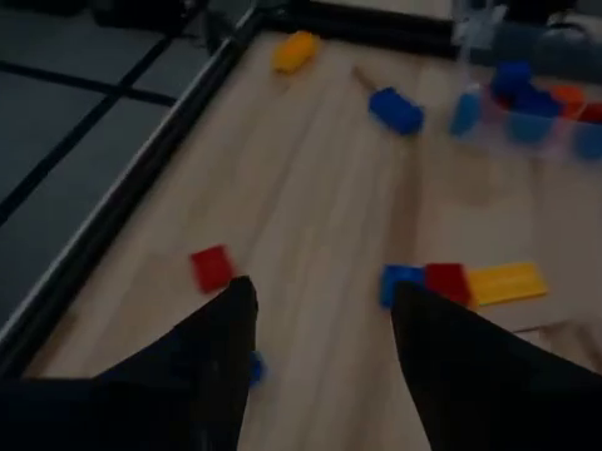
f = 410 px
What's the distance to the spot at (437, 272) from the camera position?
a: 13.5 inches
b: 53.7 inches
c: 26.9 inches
a

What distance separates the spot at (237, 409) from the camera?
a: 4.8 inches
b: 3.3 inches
b

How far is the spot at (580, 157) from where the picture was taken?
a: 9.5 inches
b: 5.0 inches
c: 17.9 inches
c

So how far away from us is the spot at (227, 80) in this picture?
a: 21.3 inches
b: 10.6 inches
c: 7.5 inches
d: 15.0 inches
a

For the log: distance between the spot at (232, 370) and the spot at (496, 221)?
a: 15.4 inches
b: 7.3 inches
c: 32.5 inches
a

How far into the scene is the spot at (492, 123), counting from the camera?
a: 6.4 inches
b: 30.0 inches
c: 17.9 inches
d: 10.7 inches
c

